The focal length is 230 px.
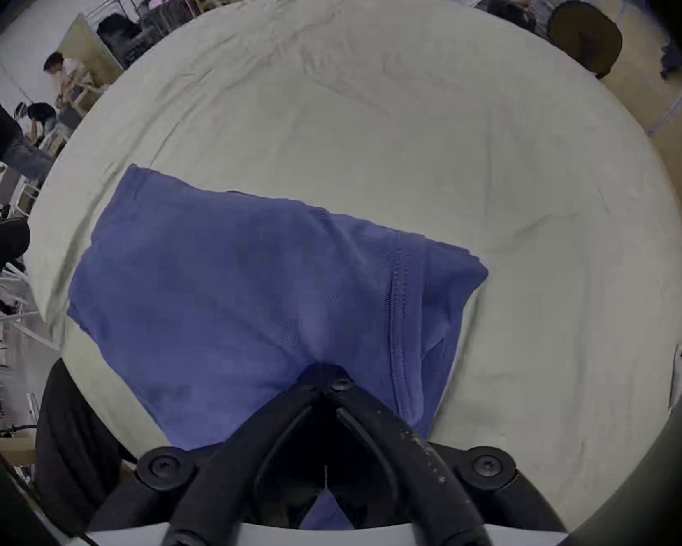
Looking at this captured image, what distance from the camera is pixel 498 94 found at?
164 mm

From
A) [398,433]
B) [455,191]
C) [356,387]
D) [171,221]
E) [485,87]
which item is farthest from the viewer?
[485,87]

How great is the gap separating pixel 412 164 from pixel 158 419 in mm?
239

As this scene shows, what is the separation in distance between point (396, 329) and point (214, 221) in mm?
101

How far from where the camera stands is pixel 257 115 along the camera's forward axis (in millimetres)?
169

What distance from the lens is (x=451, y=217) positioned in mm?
133

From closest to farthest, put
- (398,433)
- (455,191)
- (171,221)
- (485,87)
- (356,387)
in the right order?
(398,433) → (356,387) → (171,221) → (455,191) → (485,87)

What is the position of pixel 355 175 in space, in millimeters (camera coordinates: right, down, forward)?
(10, -63, 144)

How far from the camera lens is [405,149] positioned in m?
0.148

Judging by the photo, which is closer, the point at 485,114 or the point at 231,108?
the point at 485,114

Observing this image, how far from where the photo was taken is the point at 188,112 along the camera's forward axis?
0.185 m

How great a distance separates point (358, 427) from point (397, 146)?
0.547 feet

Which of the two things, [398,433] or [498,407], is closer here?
[398,433]

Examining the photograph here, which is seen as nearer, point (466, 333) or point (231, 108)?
point (466, 333)

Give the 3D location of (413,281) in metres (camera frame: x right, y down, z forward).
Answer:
(0.030, 0.004, 0.095)

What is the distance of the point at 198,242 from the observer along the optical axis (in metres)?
0.104

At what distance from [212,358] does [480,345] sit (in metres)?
0.145

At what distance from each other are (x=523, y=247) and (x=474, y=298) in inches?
2.15

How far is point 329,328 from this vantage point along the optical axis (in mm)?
101

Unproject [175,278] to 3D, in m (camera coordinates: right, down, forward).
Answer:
(-0.087, 0.004, 0.103)

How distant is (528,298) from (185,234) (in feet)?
0.671

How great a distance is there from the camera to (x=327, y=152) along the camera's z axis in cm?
15.1

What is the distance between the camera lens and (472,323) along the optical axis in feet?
0.383
